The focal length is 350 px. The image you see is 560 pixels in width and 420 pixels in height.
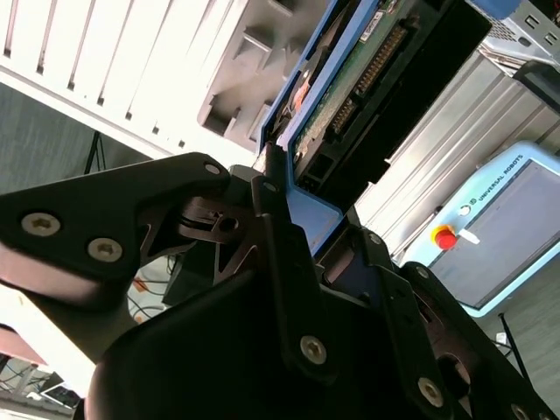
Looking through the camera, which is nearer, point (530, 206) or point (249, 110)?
point (249, 110)

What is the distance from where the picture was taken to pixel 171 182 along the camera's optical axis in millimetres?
95

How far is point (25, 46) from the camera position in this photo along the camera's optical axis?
43.2 centimetres

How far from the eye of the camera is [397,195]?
1.776 feet

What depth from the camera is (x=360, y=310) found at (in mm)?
91

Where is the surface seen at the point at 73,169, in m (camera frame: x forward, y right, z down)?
(1.462, -0.873, -0.165)

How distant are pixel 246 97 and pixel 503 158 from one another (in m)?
0.357

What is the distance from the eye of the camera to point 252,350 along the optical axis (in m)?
0.067

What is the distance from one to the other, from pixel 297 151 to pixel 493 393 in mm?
103

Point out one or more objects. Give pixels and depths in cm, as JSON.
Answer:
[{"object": "disk", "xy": [350, 96], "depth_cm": 11.6}]

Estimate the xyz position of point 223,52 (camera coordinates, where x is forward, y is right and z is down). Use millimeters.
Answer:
(432, -69, -195)

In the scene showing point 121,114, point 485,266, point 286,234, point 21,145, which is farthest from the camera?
point 21,145

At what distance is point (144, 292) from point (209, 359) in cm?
173.3

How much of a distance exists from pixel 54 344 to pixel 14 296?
0.47 inches

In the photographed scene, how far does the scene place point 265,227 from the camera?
92 mm

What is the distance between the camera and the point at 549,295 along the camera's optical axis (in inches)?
71.69

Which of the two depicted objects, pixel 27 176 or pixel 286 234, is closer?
pixel 286 234

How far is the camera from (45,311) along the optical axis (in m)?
0.064
